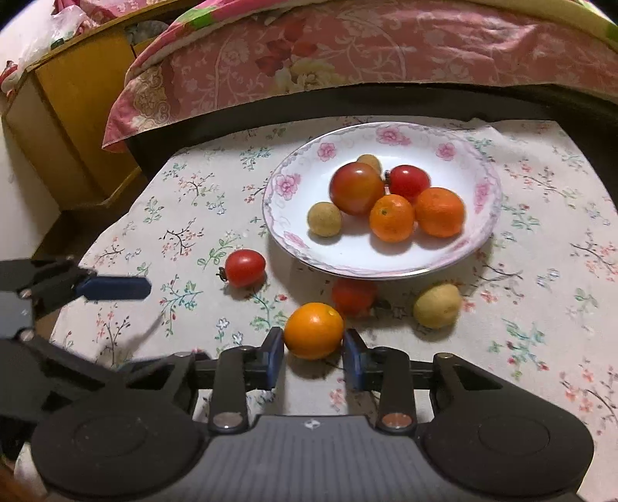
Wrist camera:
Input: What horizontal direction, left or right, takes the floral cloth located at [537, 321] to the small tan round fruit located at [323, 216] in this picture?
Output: Left.
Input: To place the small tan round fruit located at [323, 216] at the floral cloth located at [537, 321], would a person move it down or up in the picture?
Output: Down.
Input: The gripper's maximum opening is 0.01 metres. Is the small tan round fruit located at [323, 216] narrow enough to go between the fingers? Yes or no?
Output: No.
